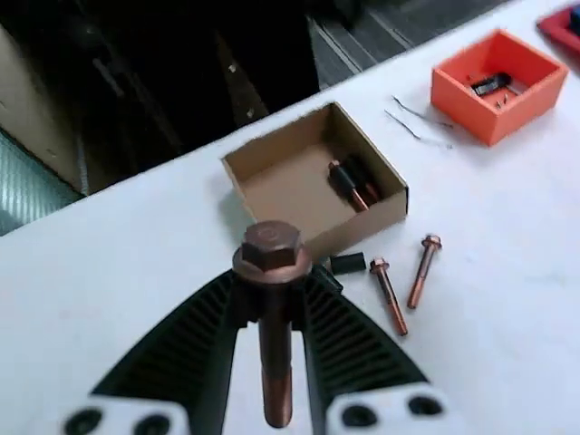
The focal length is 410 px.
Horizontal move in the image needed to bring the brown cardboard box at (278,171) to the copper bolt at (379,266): right.
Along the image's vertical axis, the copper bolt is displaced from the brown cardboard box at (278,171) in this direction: down.
